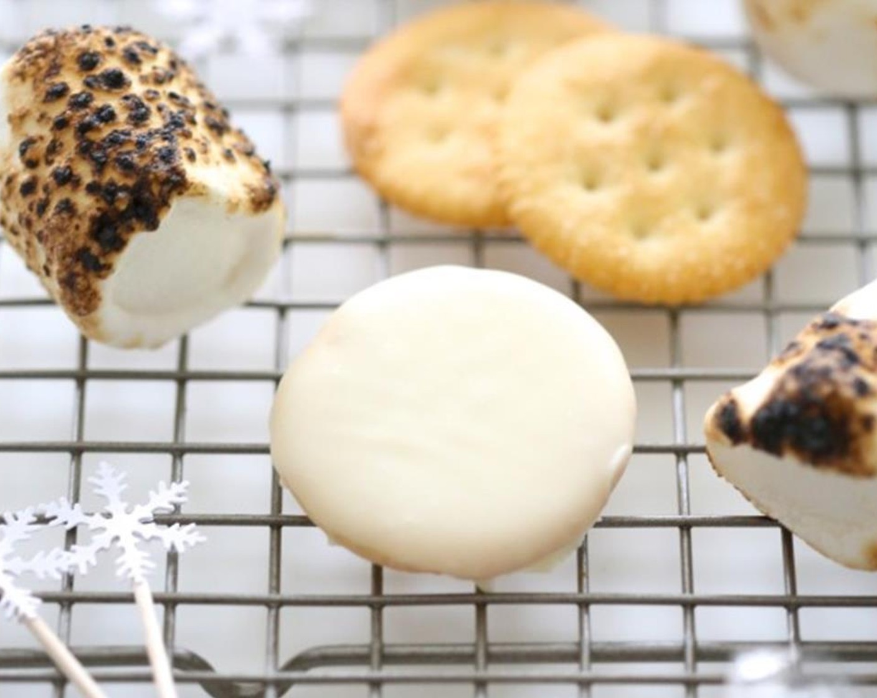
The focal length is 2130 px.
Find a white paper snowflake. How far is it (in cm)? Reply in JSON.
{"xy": [124, 524], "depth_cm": 28.6}
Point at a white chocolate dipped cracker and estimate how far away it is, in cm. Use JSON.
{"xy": [455, 424], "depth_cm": 28.6}
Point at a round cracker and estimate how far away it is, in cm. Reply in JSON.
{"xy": [650, 169], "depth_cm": 32.7}
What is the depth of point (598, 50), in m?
0.332
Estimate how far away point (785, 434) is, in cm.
27.1
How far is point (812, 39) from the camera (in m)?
0.322
